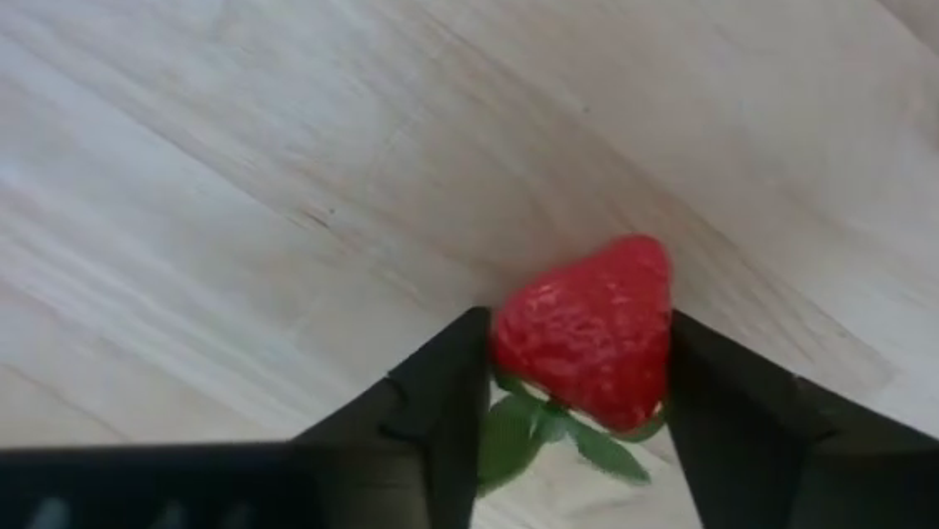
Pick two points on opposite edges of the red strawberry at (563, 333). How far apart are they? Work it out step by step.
Real size ≈ 2.9 cm
Edges: (494, 333), (668, 333)
Apparent size = 668 − 494 = 174 px
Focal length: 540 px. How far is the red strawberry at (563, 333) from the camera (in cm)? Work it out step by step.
Distance = focal length × real size / apparent size = 540 × 2.9 / 174 = 9.0 cm
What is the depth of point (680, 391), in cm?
9.1
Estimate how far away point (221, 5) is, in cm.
9.0
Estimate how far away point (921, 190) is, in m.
0.098
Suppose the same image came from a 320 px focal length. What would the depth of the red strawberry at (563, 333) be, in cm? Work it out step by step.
Distance = focal length × real size / apparent size = 320 × 2.9 / 174 = 5.3 cm
